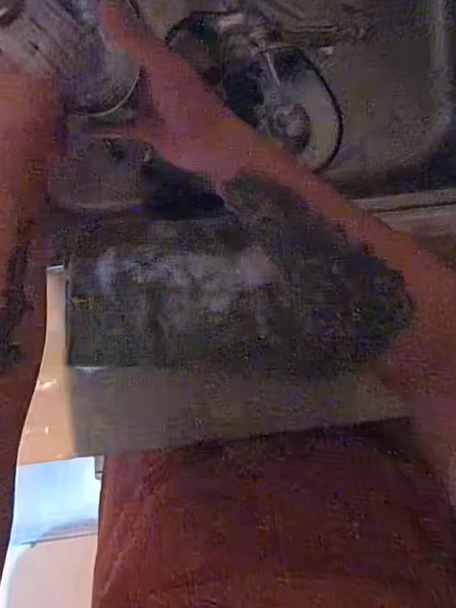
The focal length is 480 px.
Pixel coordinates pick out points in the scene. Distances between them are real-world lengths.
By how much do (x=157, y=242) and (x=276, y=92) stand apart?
0.248 metres

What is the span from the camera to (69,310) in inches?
17.45

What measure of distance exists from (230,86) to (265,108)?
0.164ft

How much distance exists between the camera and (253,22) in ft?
1.715

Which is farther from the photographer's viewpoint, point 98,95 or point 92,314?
point 92,314

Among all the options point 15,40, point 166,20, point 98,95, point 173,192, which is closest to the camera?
point 15,40

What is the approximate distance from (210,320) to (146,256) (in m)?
0.084

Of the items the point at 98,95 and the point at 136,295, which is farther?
the point at 136,295

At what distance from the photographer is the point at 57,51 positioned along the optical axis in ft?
1.176

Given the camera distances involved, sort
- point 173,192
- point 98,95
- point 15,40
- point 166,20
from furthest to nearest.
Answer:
point 166,20, point 173,192, point 98,95, point 15,40

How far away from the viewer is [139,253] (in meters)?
0.441

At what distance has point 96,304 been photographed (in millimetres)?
448

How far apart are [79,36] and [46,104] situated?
64mm

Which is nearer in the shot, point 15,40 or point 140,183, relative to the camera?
point 15,40

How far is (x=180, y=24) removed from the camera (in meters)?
0.516

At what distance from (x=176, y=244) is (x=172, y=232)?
0.039ft

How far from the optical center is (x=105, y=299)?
17.62 inches

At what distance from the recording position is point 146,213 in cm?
43.4

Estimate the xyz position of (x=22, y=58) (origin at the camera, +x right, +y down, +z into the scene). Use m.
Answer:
(-0.169, -0.200, 0.347)

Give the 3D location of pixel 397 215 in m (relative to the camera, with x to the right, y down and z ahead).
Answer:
(0.158, -0.087, 0.465)

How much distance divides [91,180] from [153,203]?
0.198ft

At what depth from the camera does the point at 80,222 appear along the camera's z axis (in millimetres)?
419

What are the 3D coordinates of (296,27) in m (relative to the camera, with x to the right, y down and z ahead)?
(0.081, -0.328, 0.527)
